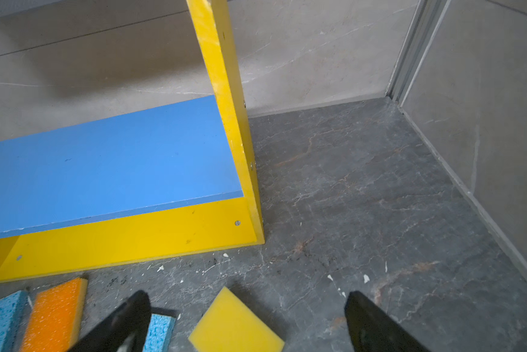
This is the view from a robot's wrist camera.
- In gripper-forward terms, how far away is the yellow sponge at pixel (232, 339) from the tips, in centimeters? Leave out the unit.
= 8
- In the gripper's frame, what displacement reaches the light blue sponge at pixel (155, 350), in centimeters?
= left 12, down 21, forward 8
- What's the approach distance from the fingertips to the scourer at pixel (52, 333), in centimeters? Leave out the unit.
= 11
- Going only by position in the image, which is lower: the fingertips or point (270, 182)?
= the fingertips
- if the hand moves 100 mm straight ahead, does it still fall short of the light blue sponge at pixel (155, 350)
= no
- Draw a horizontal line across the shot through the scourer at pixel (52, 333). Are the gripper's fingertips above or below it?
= above
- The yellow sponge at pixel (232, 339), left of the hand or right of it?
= left
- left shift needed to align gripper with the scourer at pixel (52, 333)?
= yes
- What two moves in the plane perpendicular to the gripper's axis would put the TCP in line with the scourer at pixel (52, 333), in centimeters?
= left 28, down 22
